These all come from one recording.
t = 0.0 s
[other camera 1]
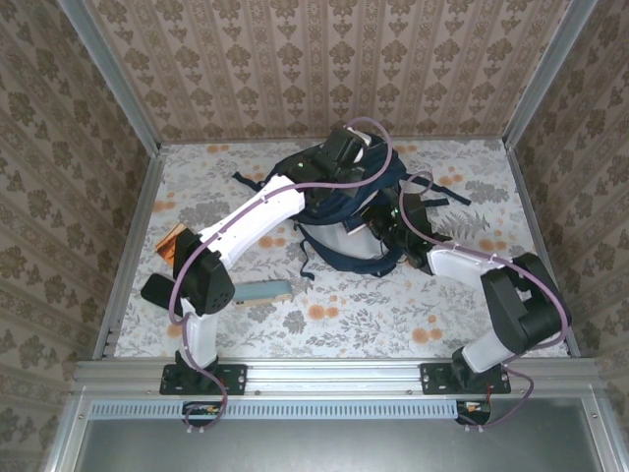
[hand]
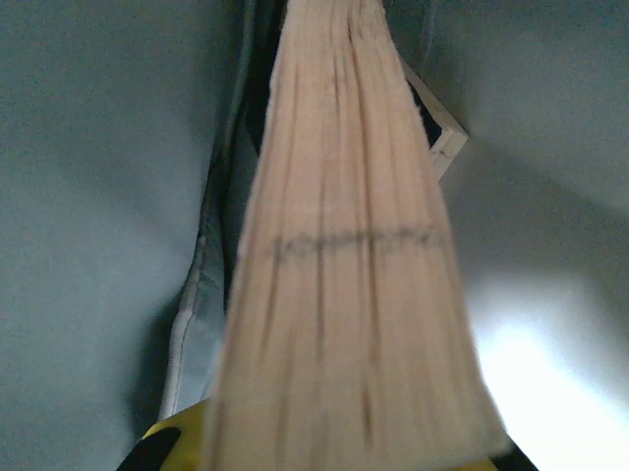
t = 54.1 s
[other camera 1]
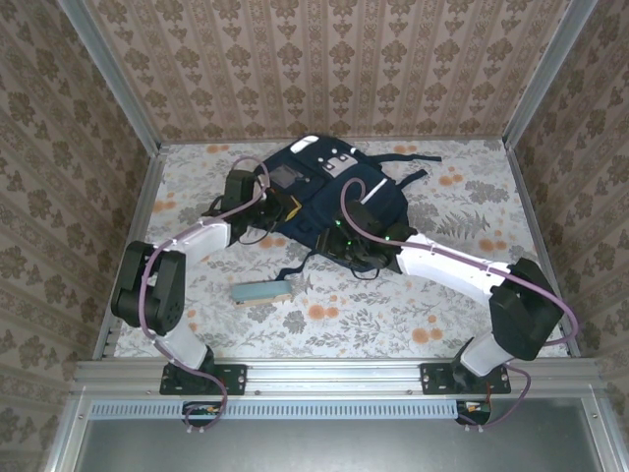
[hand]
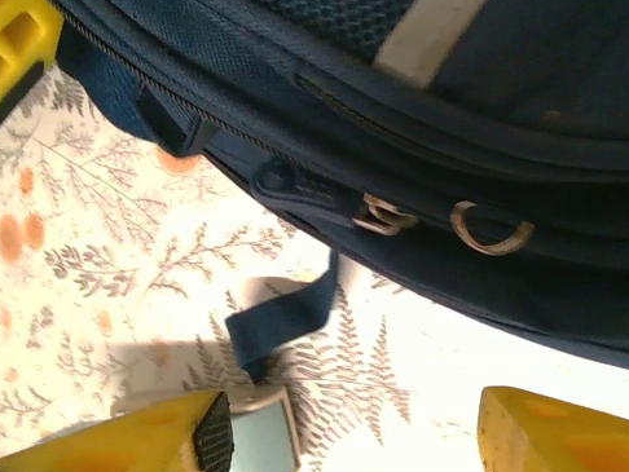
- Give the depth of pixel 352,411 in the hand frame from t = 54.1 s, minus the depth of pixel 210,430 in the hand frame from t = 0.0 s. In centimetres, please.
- 17.8 centimetres.
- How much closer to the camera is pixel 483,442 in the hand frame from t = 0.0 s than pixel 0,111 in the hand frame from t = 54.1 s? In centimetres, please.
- 9.4 centimetres.
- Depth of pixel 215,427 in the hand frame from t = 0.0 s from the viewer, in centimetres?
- Roughly 6.2 centimetres.
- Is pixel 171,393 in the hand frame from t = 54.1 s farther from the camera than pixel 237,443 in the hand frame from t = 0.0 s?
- Yes.
